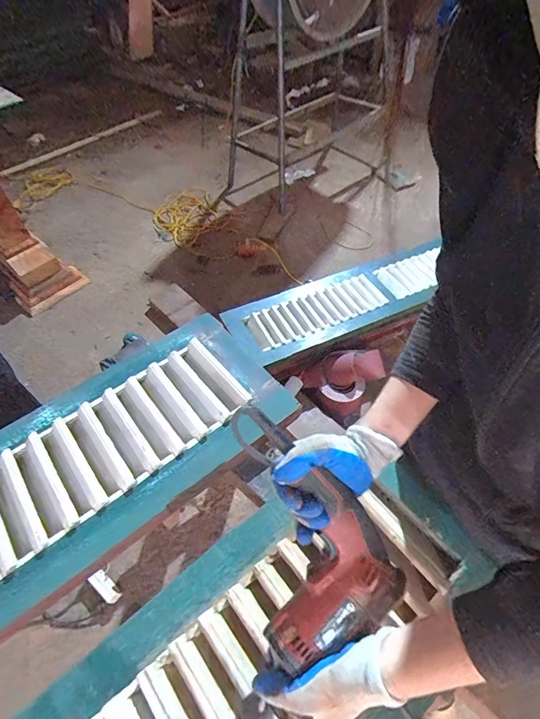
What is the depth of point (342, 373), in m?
1.39
